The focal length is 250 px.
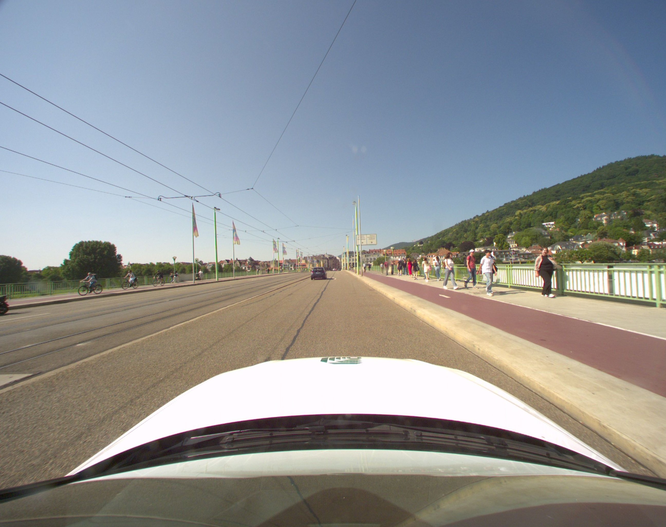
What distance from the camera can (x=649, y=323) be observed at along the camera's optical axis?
4.58 meters

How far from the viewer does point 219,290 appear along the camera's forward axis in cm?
1693

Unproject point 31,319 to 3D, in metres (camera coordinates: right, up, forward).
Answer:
(-11.00, -2.03, 8.94)

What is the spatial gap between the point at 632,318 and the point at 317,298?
31.0ft

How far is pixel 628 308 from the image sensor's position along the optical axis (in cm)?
577

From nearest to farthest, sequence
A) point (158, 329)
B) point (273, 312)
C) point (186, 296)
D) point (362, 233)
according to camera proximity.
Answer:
point (158, 329)
point (273, 312)
point (186, 296)
point (362, 233)

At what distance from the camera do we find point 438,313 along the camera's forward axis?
21.2ft

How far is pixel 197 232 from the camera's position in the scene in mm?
31299

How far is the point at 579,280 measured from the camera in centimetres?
787

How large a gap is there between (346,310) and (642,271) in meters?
7.72

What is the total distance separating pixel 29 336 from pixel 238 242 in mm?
38889

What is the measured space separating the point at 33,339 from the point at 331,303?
7.89m

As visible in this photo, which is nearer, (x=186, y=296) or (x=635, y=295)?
(x=635, y=295)

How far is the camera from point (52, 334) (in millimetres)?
6164

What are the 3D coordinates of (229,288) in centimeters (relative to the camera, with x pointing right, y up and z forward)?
(-790, -192, 1812)

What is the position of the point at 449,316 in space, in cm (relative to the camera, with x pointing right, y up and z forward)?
(269, -130, 602)

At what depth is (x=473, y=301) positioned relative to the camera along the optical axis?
784 cm

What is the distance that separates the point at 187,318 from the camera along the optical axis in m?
7.52

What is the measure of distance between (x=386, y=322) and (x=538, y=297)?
17.7ft

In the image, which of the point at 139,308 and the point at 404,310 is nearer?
the point at 404,310

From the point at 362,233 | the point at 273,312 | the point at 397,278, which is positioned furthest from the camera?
the point at 362,233

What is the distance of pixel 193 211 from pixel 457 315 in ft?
110

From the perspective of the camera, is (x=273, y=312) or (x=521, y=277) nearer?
(x=273, y=312)
